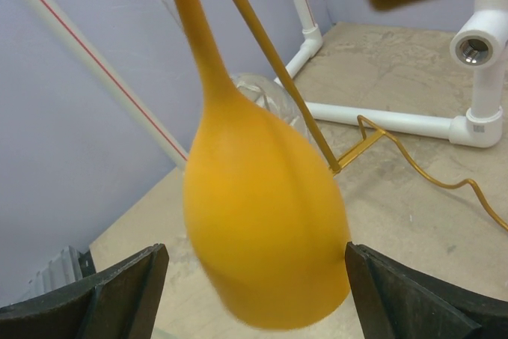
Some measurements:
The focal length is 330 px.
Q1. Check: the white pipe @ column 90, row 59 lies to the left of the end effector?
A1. yes

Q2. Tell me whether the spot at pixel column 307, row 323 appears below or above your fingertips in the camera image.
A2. below

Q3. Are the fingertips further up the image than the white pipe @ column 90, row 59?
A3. no

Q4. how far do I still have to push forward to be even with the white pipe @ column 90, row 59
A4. 28.1 cm

